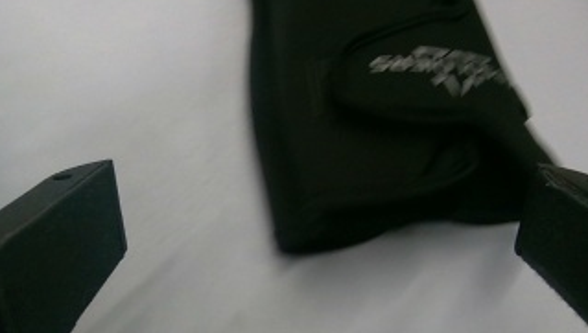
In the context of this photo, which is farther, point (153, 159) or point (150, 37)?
point (150, 37)

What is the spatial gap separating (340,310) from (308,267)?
1.6 centimetres

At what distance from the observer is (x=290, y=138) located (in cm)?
11.5

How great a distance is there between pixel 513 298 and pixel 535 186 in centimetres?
7.1

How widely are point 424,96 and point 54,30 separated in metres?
0.145

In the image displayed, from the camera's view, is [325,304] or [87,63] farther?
[87,63]

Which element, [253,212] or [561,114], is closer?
[253,212]

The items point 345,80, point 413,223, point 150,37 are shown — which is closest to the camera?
point 345,80

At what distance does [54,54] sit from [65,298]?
125 millimetres

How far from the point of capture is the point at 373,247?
5.26 inches

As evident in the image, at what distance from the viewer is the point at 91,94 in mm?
149

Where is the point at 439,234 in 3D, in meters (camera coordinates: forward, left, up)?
(0.139, -0.051, -0.024)

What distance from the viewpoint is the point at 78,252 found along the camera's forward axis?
69 millimetres

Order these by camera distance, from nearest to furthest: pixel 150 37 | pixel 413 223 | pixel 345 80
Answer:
pixel 345 80 → pixel 413 223 → pixel 150 37

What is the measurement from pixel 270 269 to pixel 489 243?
78mm

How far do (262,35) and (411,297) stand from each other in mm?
113

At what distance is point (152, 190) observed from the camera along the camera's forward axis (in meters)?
0.134

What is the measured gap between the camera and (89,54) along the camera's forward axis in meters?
0.158

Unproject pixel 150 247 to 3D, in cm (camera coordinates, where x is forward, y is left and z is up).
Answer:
(12.5, 4.5, -2.6)

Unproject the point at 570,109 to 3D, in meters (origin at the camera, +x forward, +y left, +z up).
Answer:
(0.176, -0.122, 0.025)

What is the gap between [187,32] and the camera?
170mm

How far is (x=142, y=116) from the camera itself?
0.484ft

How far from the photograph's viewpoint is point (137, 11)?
0.172 metres
